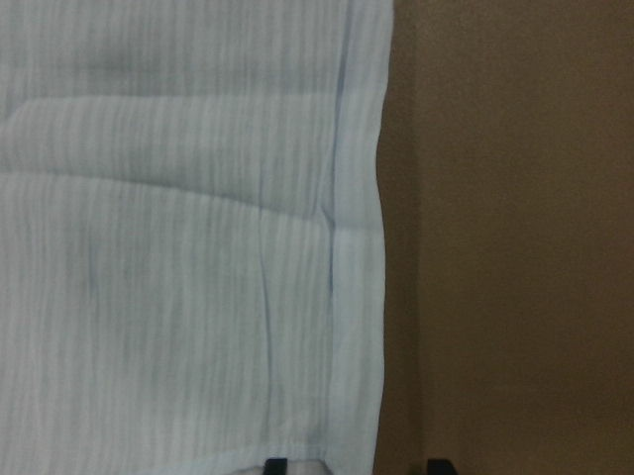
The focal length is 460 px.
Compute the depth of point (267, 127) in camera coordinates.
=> 15.8 cm, roughly.
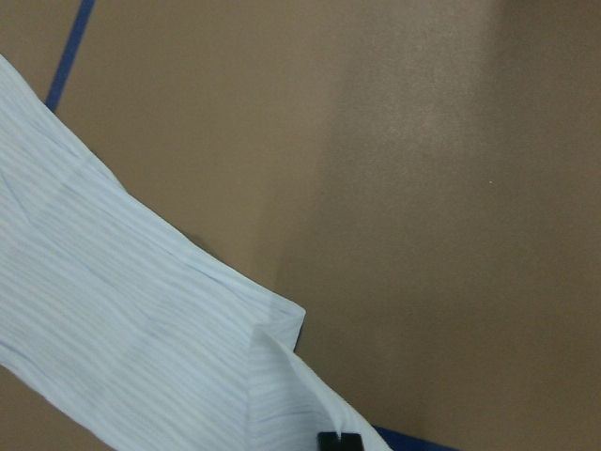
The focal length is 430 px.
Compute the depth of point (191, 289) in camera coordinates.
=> 24.7 cm, roughly.
